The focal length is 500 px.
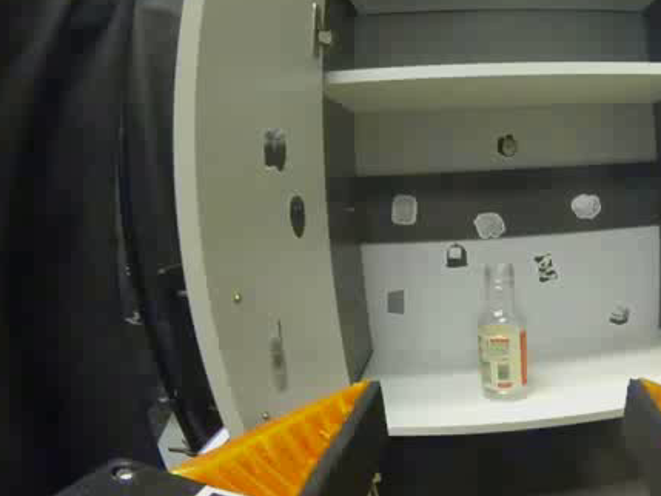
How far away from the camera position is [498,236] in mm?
725

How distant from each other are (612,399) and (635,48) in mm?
616

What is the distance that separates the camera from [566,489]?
588 millimetres

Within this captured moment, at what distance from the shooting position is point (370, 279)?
78.4 cm

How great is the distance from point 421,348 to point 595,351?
0.278 meters

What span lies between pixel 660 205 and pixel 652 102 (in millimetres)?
195

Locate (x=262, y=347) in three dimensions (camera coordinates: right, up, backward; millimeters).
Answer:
(-50, -78, -339)

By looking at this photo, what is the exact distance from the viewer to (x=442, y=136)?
2.363ft

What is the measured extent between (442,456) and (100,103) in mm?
889

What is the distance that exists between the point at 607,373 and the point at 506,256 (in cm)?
25.9

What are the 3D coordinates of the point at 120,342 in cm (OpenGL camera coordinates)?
(-41.0, -21.0, -86.8)

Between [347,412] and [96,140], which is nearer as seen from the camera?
[347,412]

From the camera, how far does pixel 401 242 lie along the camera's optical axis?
76.2cm

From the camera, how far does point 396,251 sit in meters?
0.766

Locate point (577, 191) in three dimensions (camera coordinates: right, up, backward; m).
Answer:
(0.377, 0.094, -0.684)

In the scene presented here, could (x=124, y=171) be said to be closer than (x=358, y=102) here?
No

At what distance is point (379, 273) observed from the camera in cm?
77.9

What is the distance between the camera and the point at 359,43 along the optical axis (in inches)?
28.96

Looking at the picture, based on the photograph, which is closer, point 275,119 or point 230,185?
point 230,185

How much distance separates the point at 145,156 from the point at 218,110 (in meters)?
0.635

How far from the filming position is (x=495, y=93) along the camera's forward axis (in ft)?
1.883

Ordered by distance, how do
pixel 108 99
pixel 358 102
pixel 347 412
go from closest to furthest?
pixel 347 412
pixel 358 102
pixel 108 99

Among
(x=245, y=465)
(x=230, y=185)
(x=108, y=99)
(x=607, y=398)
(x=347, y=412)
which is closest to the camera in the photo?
(x=245, y=465)
